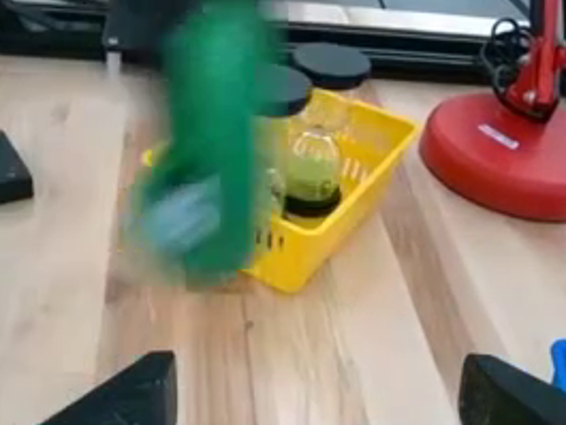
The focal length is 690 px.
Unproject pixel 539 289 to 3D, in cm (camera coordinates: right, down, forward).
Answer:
(15.6, 4.7, 42.6)

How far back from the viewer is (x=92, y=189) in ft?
1.476

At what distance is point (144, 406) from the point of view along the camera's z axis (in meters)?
0.083

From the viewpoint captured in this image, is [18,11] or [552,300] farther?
[18,11]

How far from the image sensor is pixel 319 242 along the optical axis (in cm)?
36.8

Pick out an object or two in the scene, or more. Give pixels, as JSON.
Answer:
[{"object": "yellow basket", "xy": [329, 197]}]

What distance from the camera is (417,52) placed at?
2.238 ft

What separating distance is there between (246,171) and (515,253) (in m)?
0.331

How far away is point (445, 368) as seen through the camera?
36.2 centimetres

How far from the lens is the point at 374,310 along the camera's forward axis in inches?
15.42

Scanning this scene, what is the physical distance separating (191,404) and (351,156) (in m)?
0.205

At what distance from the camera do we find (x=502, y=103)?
53.4 cm

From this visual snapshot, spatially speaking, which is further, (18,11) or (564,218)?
(18,11)

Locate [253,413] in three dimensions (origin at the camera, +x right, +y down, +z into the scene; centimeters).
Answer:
(-1.4, 9.5, 32.1)

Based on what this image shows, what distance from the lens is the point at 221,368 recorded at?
1.118 ft

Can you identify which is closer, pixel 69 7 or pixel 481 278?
pixel 481 278

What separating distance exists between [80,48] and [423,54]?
312 millimetres

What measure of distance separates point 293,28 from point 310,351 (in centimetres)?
39.7
